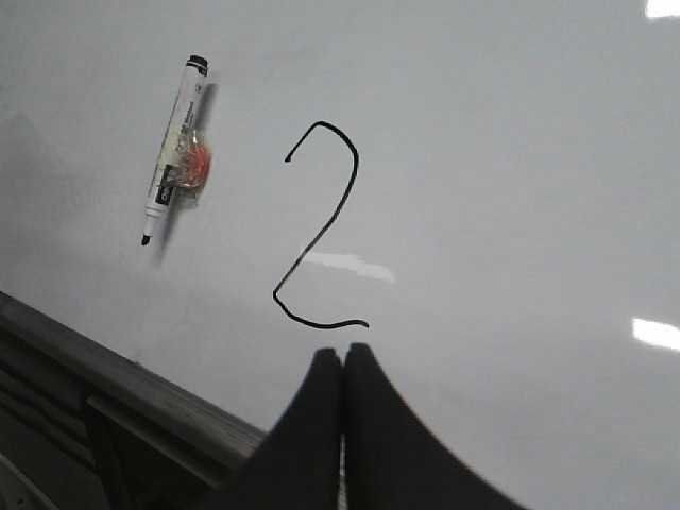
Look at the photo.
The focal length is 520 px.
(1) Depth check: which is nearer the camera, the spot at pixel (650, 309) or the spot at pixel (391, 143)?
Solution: the spot at pixel (650, 309)
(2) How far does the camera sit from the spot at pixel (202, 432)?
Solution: 32.5 centimeters
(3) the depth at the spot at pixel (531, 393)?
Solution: 23.8 centimeters
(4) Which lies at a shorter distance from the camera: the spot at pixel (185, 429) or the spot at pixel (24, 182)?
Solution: the spot at pixel (185, 429)
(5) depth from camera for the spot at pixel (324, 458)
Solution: 7.2 centimeters
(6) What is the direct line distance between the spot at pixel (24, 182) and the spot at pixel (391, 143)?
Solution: 41.6 centimeters
